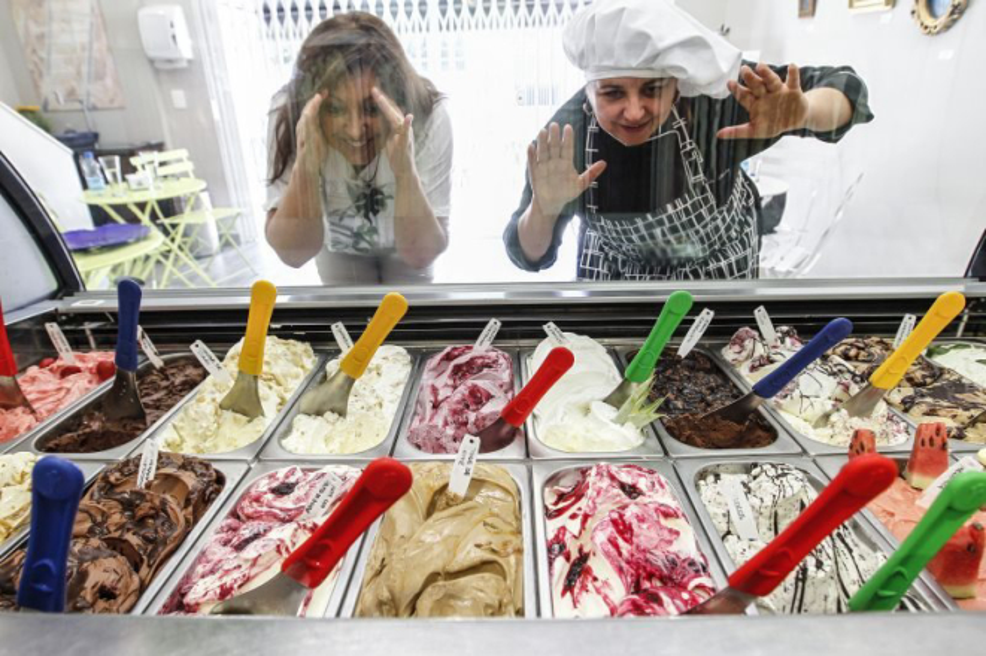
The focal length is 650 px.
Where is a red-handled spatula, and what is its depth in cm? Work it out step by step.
Position in the image: (803, 534)
Endpoints: (688, 613), (888, 458)
Span in the image = sqrt((888 - 688)**2 + (613 - 458)**2) = 253 px
True span ~ 18.6 cm
Distance = focal length * true span / span in the image = 650 * 18.6 / 253 = 47.8 cm
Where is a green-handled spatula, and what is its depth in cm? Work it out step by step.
Position in the image: (651, 348)
Endpoints: (613, 406), (686, 292)
Span in the image = sqrt((686 - 613)**2 + (406 - 292)**2) = 135 px
True span ~ 16.3 cm
Distance = focal length * true span / span in the image = 650 * 16.3 / 135 = 78.5 cm
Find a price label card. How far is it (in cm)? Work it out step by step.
Position in the image: (739, 507)
Endpoints: (727, 474), (752, 540)
Span in the image = sqrt((752 - 727)**2 + (540 - 474)**2) = 71 px
True span ~ 7.1 cm
Distance = focal length * true span / span in the image = 650 * 7.1 / 71 = 65.0 cm
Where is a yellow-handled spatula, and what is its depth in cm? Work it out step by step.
Position in the image: (901, 358)
Endpoints: (821, 427), (962, 295)
Span in the image = sqrt((962 - 821)**2 + (427 - 295)**2) = 193 px
True span ~ 22.0 cm
Distance = focal length * true span / span in the image = 650 * 22.0 / 193 = 74.1 cm
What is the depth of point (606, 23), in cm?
87.0
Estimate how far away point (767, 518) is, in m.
0.706
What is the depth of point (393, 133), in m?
0.972
